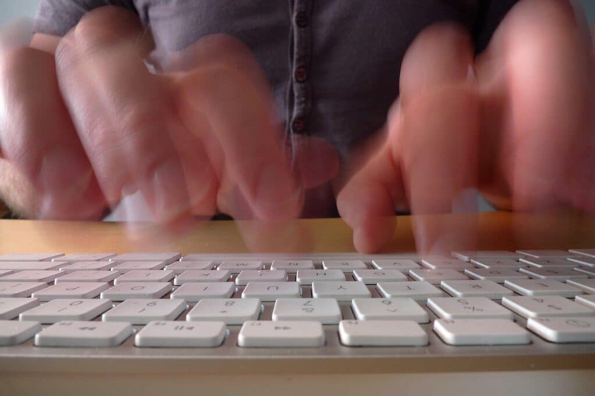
<question>Could you estimate how far the keyboard key at <84, 335> is from the camera in centimetres? Answer in JSON.</question>
<answer>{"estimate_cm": 8.2}</answer>
<question>How big is the keyboard key at <84, 335> along its longest side in centimetres? Answer in JSON.</question>
<answer>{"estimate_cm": 1.6}</answer>
